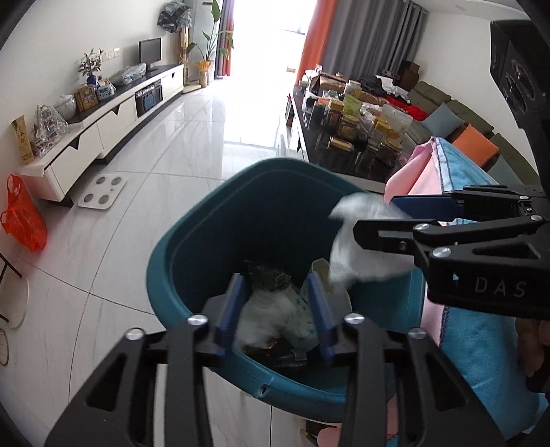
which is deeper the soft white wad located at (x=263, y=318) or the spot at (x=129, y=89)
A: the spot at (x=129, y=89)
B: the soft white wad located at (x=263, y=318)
A
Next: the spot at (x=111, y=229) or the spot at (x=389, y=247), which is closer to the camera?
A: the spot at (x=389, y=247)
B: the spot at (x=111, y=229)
A
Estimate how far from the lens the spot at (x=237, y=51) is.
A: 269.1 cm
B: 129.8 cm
A
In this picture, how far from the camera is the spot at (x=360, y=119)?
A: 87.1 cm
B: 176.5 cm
A
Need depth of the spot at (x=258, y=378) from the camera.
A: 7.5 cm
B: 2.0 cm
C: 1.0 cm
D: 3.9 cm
A
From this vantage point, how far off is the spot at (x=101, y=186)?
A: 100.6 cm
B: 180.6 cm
A
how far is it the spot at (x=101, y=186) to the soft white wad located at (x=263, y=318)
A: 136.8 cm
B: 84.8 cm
A
